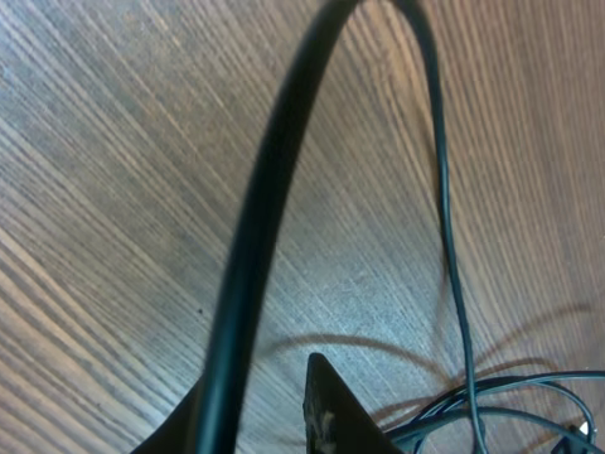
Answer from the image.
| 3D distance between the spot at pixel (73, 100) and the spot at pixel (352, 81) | 3 inches |
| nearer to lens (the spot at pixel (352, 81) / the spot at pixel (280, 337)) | the spot at pixel (352, 81) |
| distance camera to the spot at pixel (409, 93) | 5 inches |
